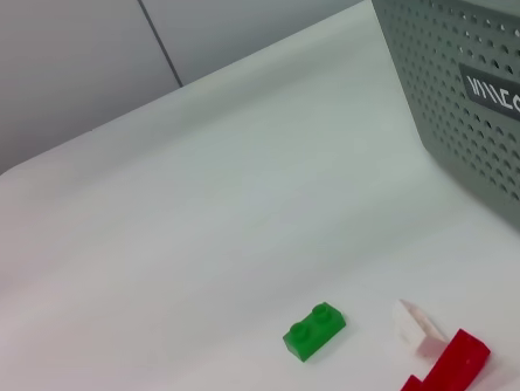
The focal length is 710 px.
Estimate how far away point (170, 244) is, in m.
0.519
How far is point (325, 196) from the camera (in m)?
0.501
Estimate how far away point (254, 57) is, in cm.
79.4
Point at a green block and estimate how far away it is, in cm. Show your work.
Position in the image: (307, 335)
Opposite edges: (290, 350), (337, 310)
Apparent span = √((337 - 290)² + (350 - 310)²) = 62 px
Actual span ≈ 3.2 cm
Distance = focal length · actual span / apparent span = 710 · 3.2 / 62 = 36.6 cm
